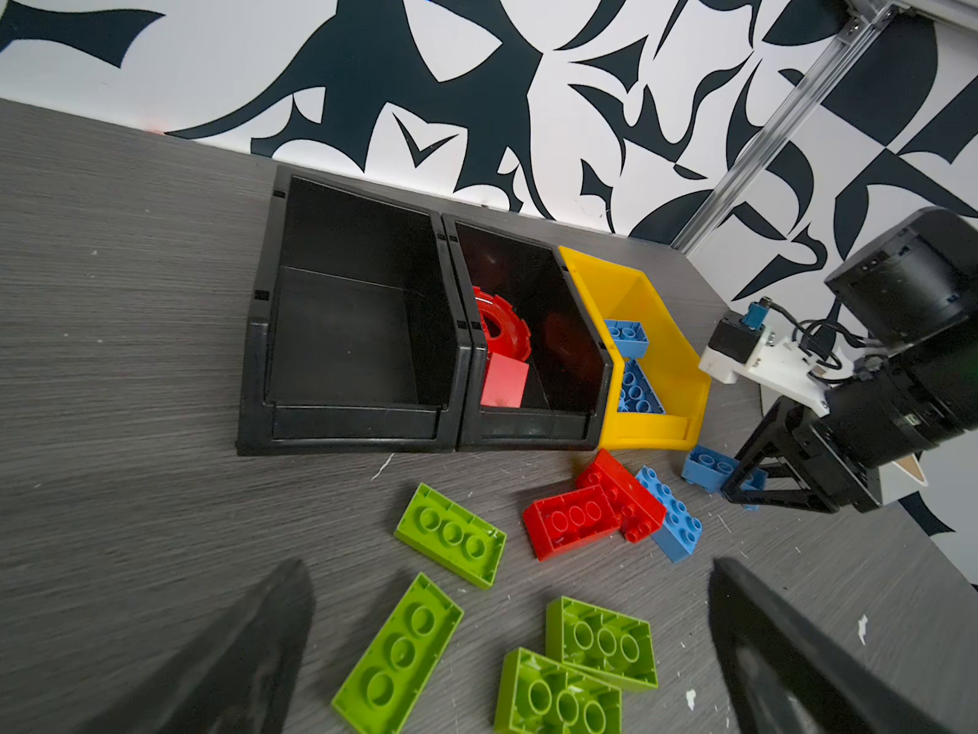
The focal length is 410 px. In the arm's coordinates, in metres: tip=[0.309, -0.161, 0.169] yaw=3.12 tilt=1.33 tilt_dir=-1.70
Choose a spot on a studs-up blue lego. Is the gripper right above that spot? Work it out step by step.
Studs-up blue lego: at (680, 533)
Spot straight below the gripper: (361, 716)
Offset right in the picture ≈ 0.222 m
Offset up in the picture ≈ 0.118 m
Picture right, in the arm's axes = (cos(yaw), sin(yaw)) = (cos(3.12), sin(3.12)) = (-1.000, 0.022)
Picture up, in the arm's axes = (-sin(yaw), cos(yaw)) = (-0.022, -1.000)
Move = offset right · picture right + offset up · picture up = 0.222 · (-1.000, 0.022) + 0.118 · (-0.022, -1.000) = (-0.225, -0.113) m
Target = tip + move = (0.309, -0.161) + (-0.225, -0.113) = (0.084, -0.274) m
Length of the move = √((-0.225)² + (-0.113)²) = 0.252 m
Lined up (within 0.02 m)? 0.252 ≥ 0.02, so no
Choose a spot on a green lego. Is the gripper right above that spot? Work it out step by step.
Green lego: at (386, 681)
Spot straight below the gripper: (361, 716)
Offset right in the picture ≈ 0.008 m
Offset up in the picture ≈ 0.012 m
Picture right, in the arm's axes = (cos(yaw), sin(yaw)) = (cos(3.12), sin(3.12)) = (-1.000, 0.022)
Picture up, in the arm's axes = (-sin(yaw), cos(yaw)) = (-0.022, -1.000)
Move = offset right · picture right + offset up · picture up = 0.008 · (-1.000, 0.022) + 0.012 · (-0.022, -1.000) = (-0.008, -0.012) m
Target = tip + move = (0.309, -0.161) + (-0.008, -0.012) = (0.301, -0.173) m
Length of the move = √((-0.008)² + (-0.012)²) = 0.014 m
Lined up (within 0.02 m)? 0.014 < 0.02, so yes
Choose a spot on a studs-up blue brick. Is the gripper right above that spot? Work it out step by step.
Studs-up blue brick: at (626, 332)
Spot straight below the gripper: (361, 716)
Offset right in the picture ≈ 0.185 m
Offset up in the picture ≈ 0.286 m
Picture right, in the arm's axes = (cos(yaw), sin(yaw)) = (cos(3.12), sin(3.12)) = (-1.000, 0.022)
Picture up, in the arm's axes = (-sin(yaw), cos(yaw)) = (-0.022, -1.000)
Move = offset right · picture right + offset up · picture up = 0.185 · (-1.000, 0.022) + 0.286 · (-0.022, -1.000) = (-0.191, -0.282) m
Target = tip + move = (0.309, -0.161) + (-0.191, -0.282) = (0.118, -0.443) m
Length of the move = √((-0.191)² + (-0.282)²) = 0.341 m
Lined up (within 0.02 m)? 0.341 ≥ 0.02, so no
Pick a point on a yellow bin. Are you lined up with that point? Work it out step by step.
Yellow bin: at (618, 294)
Spot straight below the gripper: (361, 716)
Offset right in the picture ≈ 0.195 m
Offset up in the picture ≈ 0.357 m
Picture right, in the arm's axes = (cos(yaw), sin(yaw)) = (cos(3.12), sin(3.12)) = (-1.000, 0.022)
Picture up, in the arm's axes = (-sin(yaw), cos(yaw)) = (-0.022, -1.000)
Move = offset right · picture right + offset up · picture up = 0.195 · (-1.000, 0.022) + 0.357 · (-0.022, -1.000) = (-0.203, -0.353) m
Target = tip + move = (0.309, -0.161) + (-0.203, -0.353) = (0.106, -0.514) m
Length of the move = √((-0.203)² + (-0.353)²) = 0.407 m
Lined up (within 0.02 m)? 0.407 ≥ 0.02, so no
